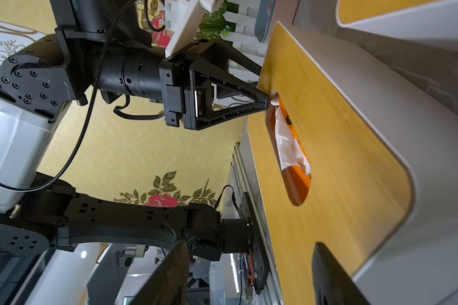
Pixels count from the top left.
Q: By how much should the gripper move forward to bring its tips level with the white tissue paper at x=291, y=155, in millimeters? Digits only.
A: 83
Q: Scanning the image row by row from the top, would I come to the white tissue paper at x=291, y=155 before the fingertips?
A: yes
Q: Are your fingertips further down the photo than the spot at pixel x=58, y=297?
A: no
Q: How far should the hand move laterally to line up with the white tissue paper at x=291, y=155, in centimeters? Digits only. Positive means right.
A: 3.2
